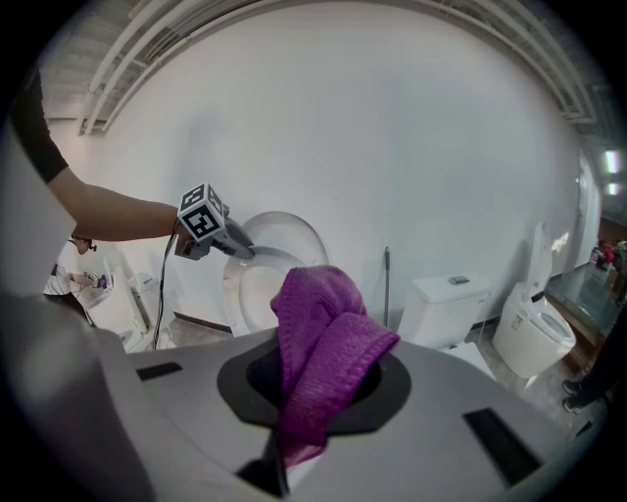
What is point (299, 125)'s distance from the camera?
1.946 feet

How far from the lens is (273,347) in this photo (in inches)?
2.74

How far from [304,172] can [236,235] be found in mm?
493

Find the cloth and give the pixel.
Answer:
(318, 343)

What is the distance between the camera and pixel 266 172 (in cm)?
68.6

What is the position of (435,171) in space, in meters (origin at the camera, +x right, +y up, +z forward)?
(0.603, 0.410, 0.582)

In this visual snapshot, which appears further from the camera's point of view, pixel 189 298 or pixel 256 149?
pixel 189 298

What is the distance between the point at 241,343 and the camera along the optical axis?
0.068 m

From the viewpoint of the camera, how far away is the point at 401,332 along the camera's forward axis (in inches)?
24.43

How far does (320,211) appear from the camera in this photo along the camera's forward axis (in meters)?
0.726

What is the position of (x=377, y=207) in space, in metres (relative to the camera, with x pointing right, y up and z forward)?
(0.299, 0.218, 0.687)

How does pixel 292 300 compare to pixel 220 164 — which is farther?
pixel 220 164

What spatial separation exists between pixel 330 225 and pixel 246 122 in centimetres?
73.2

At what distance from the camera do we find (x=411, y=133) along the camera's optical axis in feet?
1.770

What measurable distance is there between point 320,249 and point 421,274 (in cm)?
69.6

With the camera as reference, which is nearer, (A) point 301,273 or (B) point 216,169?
(A) point 301,273

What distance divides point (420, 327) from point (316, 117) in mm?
1039

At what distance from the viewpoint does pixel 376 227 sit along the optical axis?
72.1 centimetres
